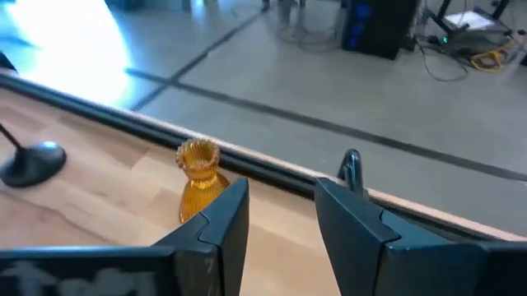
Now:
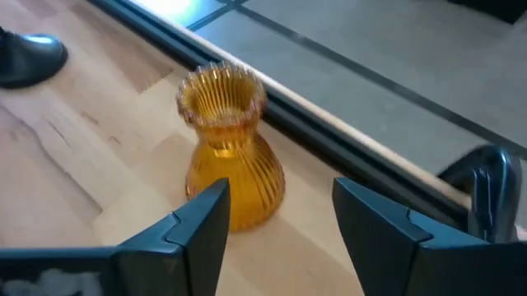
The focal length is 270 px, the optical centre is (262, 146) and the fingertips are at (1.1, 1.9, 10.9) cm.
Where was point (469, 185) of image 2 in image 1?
[344, 175]
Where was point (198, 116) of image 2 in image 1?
[187, 165]
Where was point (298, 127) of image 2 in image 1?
[243, 166]
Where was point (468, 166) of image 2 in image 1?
[343, 166]
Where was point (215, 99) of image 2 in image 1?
[193, 156]
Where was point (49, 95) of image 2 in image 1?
[62, 185]
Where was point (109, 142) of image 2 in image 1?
[119, 205]
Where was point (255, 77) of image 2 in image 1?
[212, 142]
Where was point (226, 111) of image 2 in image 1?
[199, 162]
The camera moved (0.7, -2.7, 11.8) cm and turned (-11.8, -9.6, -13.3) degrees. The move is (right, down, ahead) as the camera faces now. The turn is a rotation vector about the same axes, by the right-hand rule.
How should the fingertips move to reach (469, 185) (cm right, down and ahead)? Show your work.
Match in image 1: (344, 175)
Lens distortion: small
With the camera's turn undone = (344, 175) rotated by (11.8, 9.6, 13.3) degrees = (392, 144)
Shift in x = 392 - 469 = -77 px
Pixels from centre = 392 - 262 = 130 px
Depth = (focal length · move right - pixels from centre · move ahead) / shift = (270 · 0.7 - 130 · 11.8) / (-77) = (189 - 1534) / (-77) = -1345 / (-77) = 17.5 cm
Right of the camera ≈ 13.7 cm
Down from the camera ≈ 2.6 cm
From the fingertips = (right, down, depth) - fingertips = (13.7, 2.6, 17.5) - (1.1, 1.9, 10.9) = (12.6, 0.7, 6.6) cm
Between the fingers? no
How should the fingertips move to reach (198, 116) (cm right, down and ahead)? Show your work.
Match in image 1: (187, 165)
Lens distortion: small
With the camera's turn undone = (187, 165) rotated by (11.8, 9.6, 13.3) degrees = (237, 97)
Shift in x = 237 - 198 = 39 px
Pixels from centre = 237 - 262 = -25 px
Depth = (focal length · move right - pixels from centre · move ahead) / shift = (270 · 0.7 - (-25) · 11.8) / 39 = (189 - (-295)) / 39 = 484 / 39 = 12.4 cm
Right of the camera = (x - centre x) · depth / focal length = (198 - 262) · 12.4 / 270 = -2.9 cm
Down from the camera = (y - centre y) · depth / focal length = (116 - 146) · 12.4 / 270 = -1.4 cm
From the fingertips = (right, down, depth) - fingertips = (-2.9, -1.4, 12.4) - (1.1, 1.9, 10.9) = (-4.0, -3.3, 1.5) cm
Between the fingers? no
